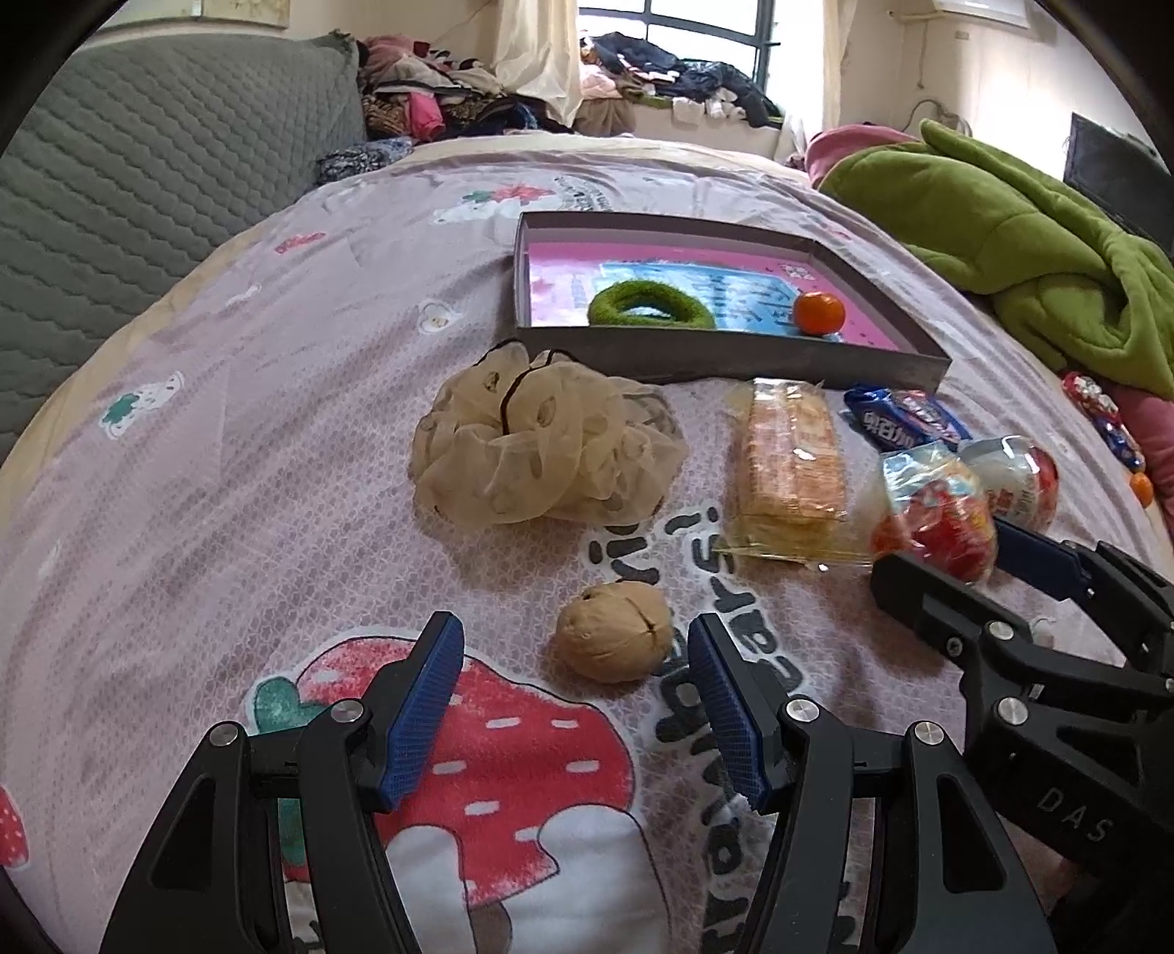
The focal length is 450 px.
[request] Give an estimate of the overall length of the beige scrunchie seen at (540, 448).
[reply] ~94mm
[request] Confirm or deny: the walnut seen at (613, 632) is wider than 60mm. True or false?
[reply] False
[request] what depth is the cracker pack seen at (793, 459) at
[reply] ~156mm
[request] Which one is farther, camera-wise: the beige scrunchie seen at (540, 448) or the walnut seen at (613, 632)?
[reply] The beige scrunchie
